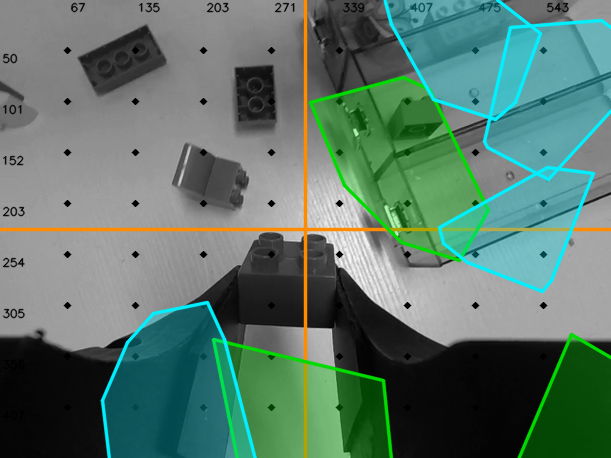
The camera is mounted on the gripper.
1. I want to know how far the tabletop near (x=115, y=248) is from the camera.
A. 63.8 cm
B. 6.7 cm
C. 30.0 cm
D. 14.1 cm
C.
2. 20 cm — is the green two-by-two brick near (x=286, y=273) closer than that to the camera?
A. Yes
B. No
A.
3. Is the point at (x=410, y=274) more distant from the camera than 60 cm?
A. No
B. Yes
A.
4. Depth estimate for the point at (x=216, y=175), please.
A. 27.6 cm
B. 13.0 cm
A.
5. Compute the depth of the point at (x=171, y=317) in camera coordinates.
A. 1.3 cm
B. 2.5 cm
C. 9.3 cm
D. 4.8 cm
C.
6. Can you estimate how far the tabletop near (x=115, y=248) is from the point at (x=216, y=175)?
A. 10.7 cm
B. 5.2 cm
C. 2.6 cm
A.
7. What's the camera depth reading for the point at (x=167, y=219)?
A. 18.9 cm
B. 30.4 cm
B.
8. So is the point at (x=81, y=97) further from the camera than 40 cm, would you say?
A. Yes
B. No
B.
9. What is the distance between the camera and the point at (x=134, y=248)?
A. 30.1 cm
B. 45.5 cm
A.
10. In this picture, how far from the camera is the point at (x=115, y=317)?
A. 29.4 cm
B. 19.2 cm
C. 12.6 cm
A.
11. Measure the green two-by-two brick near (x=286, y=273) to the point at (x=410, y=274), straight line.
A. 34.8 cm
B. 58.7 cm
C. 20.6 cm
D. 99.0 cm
C.
